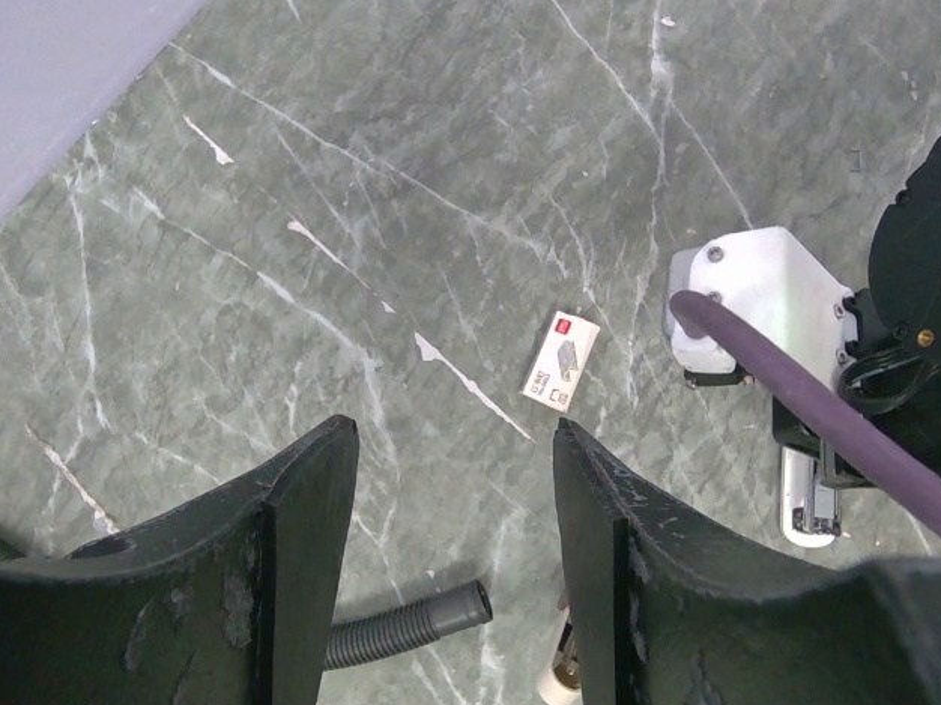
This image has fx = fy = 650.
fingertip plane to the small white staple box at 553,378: 147 millimeters
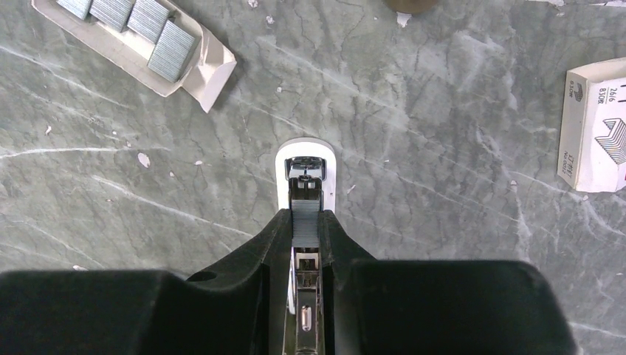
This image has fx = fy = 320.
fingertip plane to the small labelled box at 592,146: 16 millimeters
